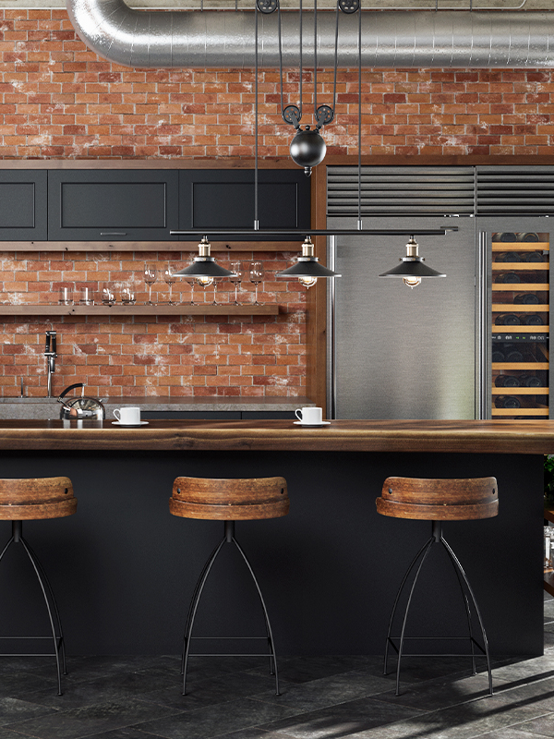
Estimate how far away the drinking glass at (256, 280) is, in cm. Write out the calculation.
Edge pixels: (256, 260), (256, 304)
Real size ≈ 30.4 cm
Size in the image = 304 - 260 = 44 px
Focal length ≈ 1010 px
Distance = focal length · real size / size in the image = 1010 · 30.4 / 44 = 697.8 cm
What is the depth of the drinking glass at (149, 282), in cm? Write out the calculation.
Edge pixels: (151, 265), (148, 304)
Real size ≈ 27.1 cm
Size in the image = √((151 - 148)² + (304 - 265)²) = 39 px
Distance = focal length · real size / size in the image = 1010 · 27.1 / 39 = 701.8 cm
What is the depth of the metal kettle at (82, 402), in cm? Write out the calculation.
Edge pixels: (59, 402), (102, 402)
Real size ≈ 20.7 cm
Size in the image = 102 - 59 = 43 px
Distance = focal length · real size / size in the image = 1010 · 20.7 / 43 = 486.2 cm
